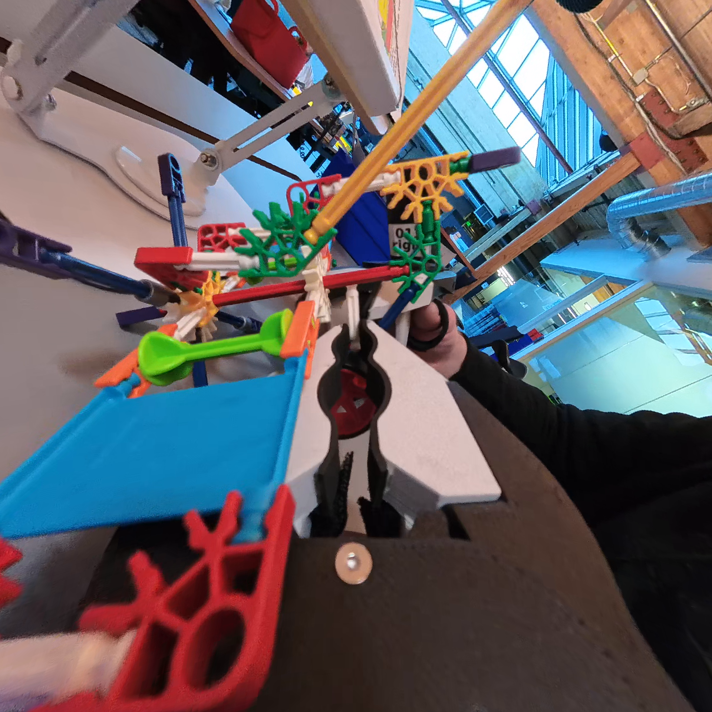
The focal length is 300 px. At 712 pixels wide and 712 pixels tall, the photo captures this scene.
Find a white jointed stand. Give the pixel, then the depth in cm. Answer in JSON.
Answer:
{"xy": [115, 127], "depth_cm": 23.5}

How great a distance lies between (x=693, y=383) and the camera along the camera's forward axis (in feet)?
6.972

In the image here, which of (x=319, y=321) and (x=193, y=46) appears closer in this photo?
(x=319, y=321)

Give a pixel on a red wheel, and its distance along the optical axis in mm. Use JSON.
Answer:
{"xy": [348, 408], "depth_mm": 151}

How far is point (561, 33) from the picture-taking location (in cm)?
299.3

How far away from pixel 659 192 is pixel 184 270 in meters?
4.254

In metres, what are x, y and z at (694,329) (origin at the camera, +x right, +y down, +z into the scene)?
(2.914, -0.232, 2.575)

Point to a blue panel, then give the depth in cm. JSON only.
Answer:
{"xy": [173, 431], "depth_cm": 6.9}

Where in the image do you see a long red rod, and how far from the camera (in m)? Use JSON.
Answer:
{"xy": [269, 289], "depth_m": 0.131}

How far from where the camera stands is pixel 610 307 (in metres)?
3.590

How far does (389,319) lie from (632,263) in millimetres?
5537

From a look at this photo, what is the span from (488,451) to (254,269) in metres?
0.100

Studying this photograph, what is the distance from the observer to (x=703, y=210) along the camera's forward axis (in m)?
3.101

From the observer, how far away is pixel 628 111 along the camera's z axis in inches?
119.87

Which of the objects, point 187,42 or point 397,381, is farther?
point 187,42

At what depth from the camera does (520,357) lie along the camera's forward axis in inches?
161.06

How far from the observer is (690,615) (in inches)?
8.71

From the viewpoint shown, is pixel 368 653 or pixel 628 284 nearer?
pixel 368 653

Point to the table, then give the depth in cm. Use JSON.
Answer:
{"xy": [58, 193], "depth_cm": 16.3}

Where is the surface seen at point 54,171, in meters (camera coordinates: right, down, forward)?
(-0.171, -0.105, 0.170)

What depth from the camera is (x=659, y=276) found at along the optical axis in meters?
3.391
